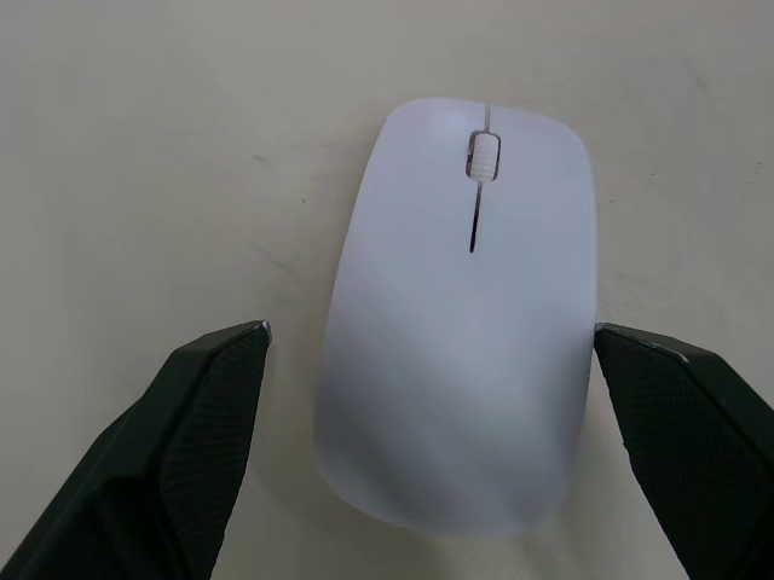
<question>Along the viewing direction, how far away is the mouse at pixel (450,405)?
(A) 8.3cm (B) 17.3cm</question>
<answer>(A)</answer>
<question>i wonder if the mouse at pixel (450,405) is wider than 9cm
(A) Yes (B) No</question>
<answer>(B)</answer>
